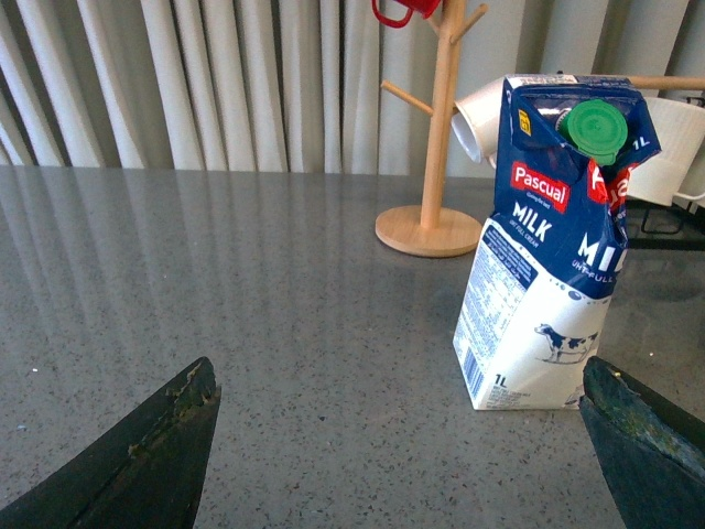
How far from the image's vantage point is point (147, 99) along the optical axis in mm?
692

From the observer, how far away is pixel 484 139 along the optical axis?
1.429ft

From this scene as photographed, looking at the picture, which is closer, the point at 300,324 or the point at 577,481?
the point at 577,481

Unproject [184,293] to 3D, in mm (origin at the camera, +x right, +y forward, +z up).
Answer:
(-154, 404, -21)

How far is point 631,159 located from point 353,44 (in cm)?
50.4

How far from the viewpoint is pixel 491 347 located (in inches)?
10.77

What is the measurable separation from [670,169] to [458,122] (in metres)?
0.22

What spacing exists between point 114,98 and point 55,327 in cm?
46.0

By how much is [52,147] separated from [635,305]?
847 millimetres

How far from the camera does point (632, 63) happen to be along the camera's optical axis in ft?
2.02

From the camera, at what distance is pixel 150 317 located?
0.37 metres

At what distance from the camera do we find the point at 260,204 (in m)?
0.61

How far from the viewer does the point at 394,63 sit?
0.62 metres

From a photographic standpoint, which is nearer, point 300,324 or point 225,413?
point 225,413

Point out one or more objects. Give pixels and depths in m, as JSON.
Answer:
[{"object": "milk", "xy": [551, 255], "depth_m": 0.231}]

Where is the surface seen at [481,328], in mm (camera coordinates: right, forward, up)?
(85, 288, -38)

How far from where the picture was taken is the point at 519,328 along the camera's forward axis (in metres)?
0.25

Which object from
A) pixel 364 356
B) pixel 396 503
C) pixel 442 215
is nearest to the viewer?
pixel 396 503
